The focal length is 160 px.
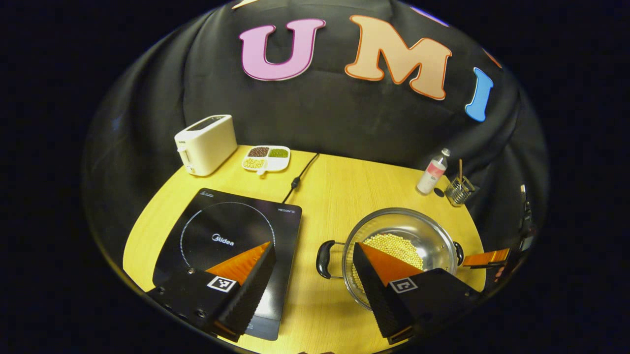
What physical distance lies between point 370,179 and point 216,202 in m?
0.442

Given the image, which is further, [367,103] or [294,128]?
[294,128]

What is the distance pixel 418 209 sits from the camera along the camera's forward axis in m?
0.398

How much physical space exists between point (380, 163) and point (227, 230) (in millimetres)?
548

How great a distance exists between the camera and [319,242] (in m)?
0.298

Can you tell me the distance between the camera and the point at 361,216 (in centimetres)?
36.6

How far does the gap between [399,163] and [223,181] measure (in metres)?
0.635

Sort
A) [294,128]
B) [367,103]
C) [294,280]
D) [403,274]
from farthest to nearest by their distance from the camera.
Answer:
[294,128]
[367,103]
[294,280]
[403,274]

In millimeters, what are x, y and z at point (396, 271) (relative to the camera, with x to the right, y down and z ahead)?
(58, 75, 85)

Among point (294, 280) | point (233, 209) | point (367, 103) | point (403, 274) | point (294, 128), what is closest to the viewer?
point (403, 274)

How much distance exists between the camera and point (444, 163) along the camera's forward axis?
369 millimetres

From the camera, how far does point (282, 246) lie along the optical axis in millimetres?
242

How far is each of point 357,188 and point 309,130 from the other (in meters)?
0.276

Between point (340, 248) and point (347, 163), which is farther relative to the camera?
point (347, 163)

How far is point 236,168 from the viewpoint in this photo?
46.7 cm

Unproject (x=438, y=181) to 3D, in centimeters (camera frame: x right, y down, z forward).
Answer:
(53.2, 0.1, 53.0)

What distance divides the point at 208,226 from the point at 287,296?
0.205 meters

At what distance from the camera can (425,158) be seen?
0.511 metres

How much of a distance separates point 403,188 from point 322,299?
43.9 cm

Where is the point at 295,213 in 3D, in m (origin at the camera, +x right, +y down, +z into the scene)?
(-0.040, 0.072, 0.301)

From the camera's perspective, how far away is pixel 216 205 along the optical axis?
11.15 inches

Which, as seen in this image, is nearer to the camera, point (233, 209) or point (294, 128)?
point (233, 209)

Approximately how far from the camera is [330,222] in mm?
342
